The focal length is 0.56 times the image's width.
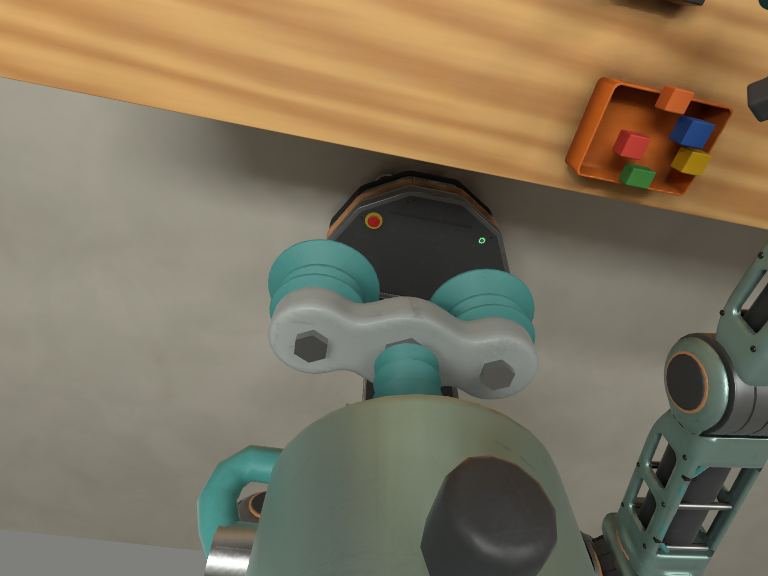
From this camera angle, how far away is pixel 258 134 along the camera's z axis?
1.333m

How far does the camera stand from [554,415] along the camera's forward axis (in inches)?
78.13

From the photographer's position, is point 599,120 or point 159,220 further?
point 159,220

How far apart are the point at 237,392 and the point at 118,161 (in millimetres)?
1027

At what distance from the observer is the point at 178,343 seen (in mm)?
1779

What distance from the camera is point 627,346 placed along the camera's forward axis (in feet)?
5.790

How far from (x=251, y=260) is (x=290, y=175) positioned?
35.4 cm

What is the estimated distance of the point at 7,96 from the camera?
1.282 m

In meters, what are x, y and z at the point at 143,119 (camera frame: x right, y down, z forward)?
(-0.714, -0.500, 1.313)

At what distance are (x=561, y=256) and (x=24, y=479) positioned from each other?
2.805 metres

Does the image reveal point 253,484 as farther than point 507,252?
Yes

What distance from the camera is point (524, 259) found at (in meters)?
1.556

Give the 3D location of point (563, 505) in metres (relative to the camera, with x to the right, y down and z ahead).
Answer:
(0.025, 0.031, 0.063)

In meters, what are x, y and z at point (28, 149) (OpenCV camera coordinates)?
(-1.096, -0.427, 1.365)

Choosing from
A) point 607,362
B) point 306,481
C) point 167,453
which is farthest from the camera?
point 167,453

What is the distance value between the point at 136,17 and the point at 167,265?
119.9 centimetres

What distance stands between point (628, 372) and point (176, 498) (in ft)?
7.605

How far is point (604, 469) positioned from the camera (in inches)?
86.24

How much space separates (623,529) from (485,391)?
579 mm

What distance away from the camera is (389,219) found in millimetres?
1204

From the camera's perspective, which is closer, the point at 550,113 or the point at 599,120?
the point at 599,120

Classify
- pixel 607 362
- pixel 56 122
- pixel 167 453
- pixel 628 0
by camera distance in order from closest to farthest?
pixel 628 0, pixel 56 122, pixel 607 362, pixel 167 453

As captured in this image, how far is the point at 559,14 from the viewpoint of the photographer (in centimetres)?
50.7
